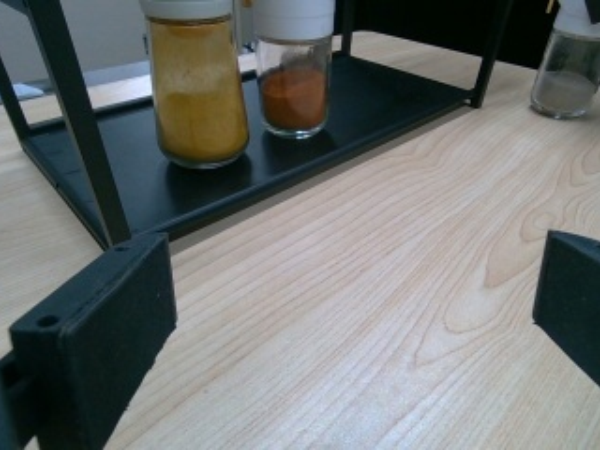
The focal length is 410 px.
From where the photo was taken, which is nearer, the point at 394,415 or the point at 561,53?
the point at 394,415

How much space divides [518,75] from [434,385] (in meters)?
0.55

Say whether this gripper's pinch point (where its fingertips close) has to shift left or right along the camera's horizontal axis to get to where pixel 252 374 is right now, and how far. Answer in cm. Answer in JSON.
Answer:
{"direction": "left", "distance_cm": 3.5}

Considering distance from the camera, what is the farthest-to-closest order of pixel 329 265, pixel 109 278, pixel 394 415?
pixel 329 265 > pixel 394 415 > pixel 109 278

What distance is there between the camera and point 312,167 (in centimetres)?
32.3

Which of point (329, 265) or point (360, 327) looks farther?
point (329, 265)

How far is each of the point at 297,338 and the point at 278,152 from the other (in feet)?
0.60

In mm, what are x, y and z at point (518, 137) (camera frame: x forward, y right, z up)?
(397, 217, 87)

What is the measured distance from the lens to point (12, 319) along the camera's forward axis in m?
0.21

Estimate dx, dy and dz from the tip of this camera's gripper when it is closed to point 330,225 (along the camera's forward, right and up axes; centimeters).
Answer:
(16.6, 0.8, 0.7)

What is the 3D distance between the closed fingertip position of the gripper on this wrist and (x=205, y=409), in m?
0.11

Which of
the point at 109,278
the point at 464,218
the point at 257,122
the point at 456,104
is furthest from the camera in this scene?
the point at 456,104

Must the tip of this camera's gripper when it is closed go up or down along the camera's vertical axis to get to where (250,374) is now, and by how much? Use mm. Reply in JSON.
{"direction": "down", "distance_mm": 61}

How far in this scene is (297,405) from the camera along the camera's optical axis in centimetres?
17.4

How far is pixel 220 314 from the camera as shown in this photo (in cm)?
21.7

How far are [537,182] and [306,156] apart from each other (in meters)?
0.19

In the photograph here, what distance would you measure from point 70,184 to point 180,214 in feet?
0.30

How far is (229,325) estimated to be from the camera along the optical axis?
211 millimetres

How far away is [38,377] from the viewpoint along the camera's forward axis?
2.32 inches

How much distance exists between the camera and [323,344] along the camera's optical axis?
0.659 feet

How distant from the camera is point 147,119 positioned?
0.40m

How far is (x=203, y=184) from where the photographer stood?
302mm

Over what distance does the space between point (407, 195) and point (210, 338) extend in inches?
7.22

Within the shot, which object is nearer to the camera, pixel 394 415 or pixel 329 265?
pixel 394 415

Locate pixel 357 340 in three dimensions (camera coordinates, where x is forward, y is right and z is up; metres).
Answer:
(0.202, 0.028, -0.057)

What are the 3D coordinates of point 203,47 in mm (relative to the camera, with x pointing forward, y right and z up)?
(256, -60, 111)

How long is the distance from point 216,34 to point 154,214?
0.12 m
